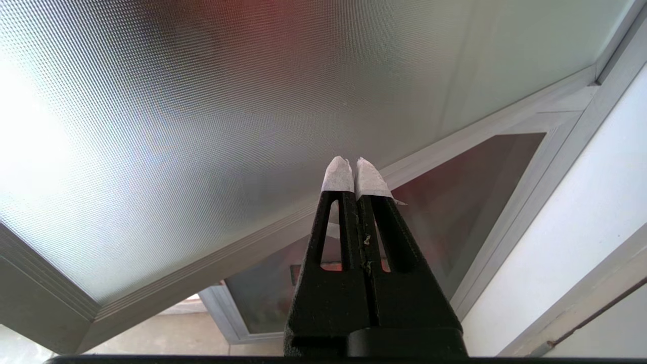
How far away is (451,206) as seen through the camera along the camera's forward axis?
2.034 feet

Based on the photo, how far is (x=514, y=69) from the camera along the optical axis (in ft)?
1.330

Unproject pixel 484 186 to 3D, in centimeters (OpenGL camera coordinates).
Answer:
(28.8, -0.5, -58.9)

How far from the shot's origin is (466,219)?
65.8cm

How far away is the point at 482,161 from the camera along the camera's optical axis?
54.2cm

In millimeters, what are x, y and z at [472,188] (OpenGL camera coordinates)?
(267, -9, -589)

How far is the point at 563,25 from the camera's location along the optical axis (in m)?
0.374

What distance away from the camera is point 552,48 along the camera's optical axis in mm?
394

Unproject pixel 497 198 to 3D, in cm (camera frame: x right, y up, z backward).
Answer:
(33.0, -2.8, -62.2)

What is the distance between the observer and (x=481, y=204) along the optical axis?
2.061ft

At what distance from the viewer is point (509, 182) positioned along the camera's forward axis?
1.936ft

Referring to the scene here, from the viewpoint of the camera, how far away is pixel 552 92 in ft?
1.450
